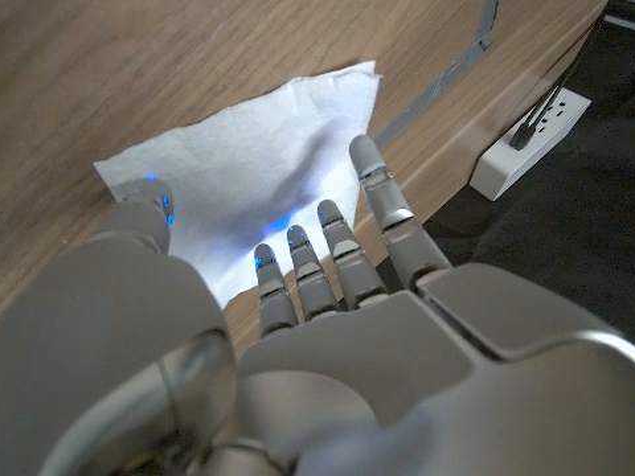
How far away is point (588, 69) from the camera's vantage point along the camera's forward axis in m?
0.475

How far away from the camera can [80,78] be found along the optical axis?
3.59 inches

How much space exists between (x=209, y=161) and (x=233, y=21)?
54 millimetres

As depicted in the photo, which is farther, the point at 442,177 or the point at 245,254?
the point at 442,177

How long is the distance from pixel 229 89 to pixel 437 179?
1.060 ft

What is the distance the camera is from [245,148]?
0.478 ft

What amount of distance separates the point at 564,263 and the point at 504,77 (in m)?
0.247

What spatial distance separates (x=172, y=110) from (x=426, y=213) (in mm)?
412

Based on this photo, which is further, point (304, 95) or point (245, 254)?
point (245, 254)

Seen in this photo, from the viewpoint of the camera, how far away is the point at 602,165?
18.11 inches

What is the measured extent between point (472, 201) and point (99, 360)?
0.526m

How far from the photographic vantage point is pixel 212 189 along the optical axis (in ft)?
0.488

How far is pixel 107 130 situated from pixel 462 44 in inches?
9.45

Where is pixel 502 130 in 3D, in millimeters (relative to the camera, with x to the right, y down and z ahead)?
(243, -132, 429)

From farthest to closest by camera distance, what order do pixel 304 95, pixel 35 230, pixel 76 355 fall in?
pixel 304 95, pixel 35 230, pixel 76 355

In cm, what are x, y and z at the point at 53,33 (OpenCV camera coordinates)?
(-7.9, -5.6, 8.1)

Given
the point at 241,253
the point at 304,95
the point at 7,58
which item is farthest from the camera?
the point at 241,253

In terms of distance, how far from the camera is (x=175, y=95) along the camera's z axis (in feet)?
0.379

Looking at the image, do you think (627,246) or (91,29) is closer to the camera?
(91,29)

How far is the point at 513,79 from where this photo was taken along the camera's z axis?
34.1 centimetres

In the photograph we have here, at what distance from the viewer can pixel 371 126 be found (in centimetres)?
22.0

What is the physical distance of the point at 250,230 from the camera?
0.596 ft

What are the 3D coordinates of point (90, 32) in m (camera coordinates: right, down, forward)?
(-0.072, -0.060, 0.087)
